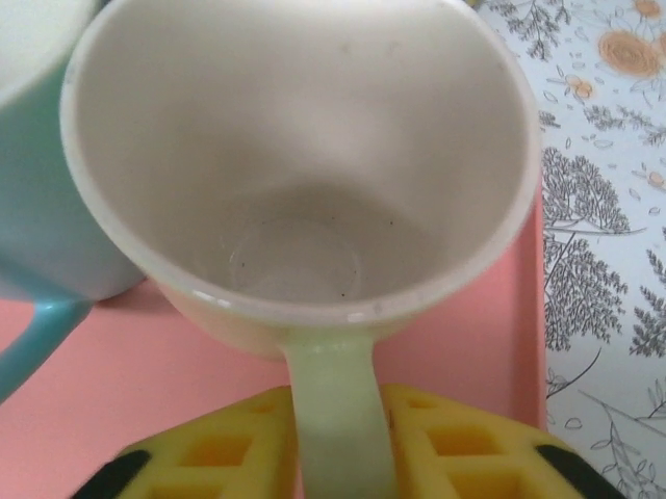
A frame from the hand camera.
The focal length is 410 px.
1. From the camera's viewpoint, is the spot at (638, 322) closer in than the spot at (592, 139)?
yes
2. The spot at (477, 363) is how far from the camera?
0.158 m
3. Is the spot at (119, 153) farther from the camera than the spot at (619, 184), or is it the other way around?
the spot at (619, 184)
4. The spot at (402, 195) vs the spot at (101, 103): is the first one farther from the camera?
yes
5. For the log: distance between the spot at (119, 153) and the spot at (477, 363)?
0.141 m
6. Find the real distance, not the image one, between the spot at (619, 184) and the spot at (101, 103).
0.233 m
